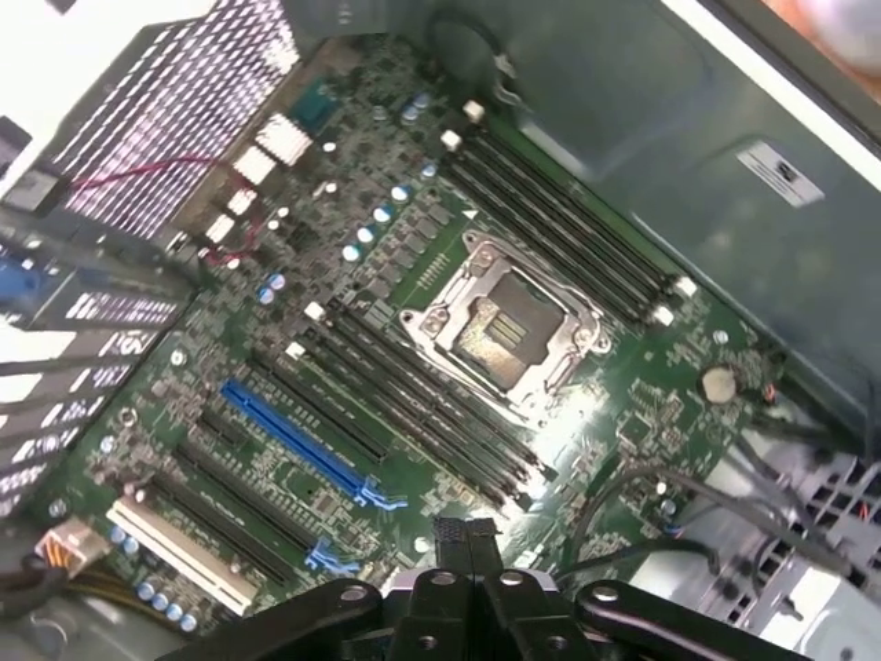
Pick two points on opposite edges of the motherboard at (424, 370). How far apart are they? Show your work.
Real size ≈ 29.9 cm
Endpoints: (234, 616), (572, 180)
Size in pixels = √((572 − 234)² + (616 − 180)²) = 552 px
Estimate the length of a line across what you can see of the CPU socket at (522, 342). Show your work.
Real size ≈ 8.5 cm
Endpoints: (449, 282), (568, 379)
Size in pixels = √((568 − 449)² + (379 − 282)²) = 154 px
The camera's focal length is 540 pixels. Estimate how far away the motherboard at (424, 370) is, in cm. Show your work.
Depth = focal length × real size ÷ size in pixels = 540 × 29.9 ÷ 552 = 29.2 cm
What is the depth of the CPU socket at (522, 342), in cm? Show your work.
Depth = focal length × real size ÷ size in pixels = 540 × 8.5 ÷ 154 = 29.8 cm
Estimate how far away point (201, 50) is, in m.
0.20
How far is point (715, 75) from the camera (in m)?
0.18
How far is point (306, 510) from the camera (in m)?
0.30
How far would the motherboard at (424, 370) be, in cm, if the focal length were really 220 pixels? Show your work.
Depth = focal length × real size ÷ size in pixels = 220 × 29.9 ÷ 552 = 11.9 cm
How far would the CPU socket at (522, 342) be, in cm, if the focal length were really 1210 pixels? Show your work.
Depth = focal length × real size ÷ size in pixels = 1210 × 8.5 ÷ 154 = 66.8 cm
